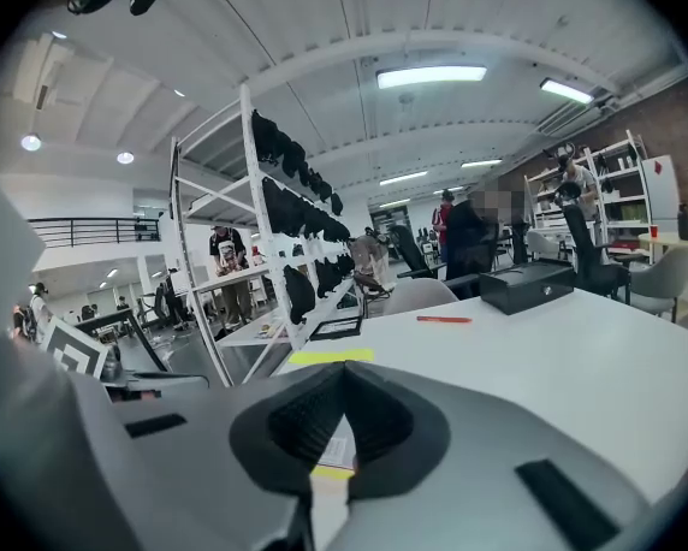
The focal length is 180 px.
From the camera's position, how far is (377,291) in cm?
217.5

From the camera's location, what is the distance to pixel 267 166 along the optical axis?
907 mm

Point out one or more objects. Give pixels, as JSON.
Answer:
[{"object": "yellow strip", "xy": [331, 357]}]

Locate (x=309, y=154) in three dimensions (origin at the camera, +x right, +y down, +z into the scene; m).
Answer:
(-0.607, -2.137, 2.822)

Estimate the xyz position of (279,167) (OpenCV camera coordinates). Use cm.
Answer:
(-39.0, -65.2, 96.8)

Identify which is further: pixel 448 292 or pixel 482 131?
pixel 482 131

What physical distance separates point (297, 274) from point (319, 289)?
36.2cm

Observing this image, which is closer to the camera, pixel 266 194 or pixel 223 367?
pixel 266 194

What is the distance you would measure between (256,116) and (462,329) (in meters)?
1.169

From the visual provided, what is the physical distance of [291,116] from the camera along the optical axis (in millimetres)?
1777

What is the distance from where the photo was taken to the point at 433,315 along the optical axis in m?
0.455

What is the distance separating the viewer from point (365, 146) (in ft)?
9.032

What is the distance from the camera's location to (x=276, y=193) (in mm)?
697

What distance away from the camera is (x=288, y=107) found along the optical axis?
162.1cm

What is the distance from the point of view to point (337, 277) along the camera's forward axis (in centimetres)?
131.7

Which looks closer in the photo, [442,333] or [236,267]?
[442,333]

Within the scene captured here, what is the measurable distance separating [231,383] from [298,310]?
0.712 m

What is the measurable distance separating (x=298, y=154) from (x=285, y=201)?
0.516 meters
